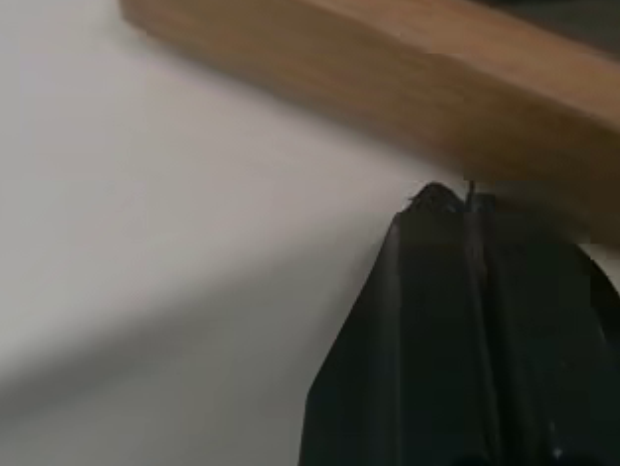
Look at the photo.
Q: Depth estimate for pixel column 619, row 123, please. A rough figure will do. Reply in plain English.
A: 0.08 m, roughly.
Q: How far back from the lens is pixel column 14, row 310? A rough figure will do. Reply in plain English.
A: 0.09 m, roughly.
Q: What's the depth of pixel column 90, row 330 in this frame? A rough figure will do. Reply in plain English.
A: Approximately 0.09 m.
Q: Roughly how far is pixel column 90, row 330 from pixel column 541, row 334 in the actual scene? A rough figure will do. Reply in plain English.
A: They're about 0.05 m apart.
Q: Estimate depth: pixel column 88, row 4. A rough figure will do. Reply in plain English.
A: The camera is 0.11 m from pixel column 88, row 4.
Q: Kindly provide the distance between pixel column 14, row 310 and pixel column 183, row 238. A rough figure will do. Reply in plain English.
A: I get 0.02 m.
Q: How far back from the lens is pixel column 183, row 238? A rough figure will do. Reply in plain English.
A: It's 0.10 m away.
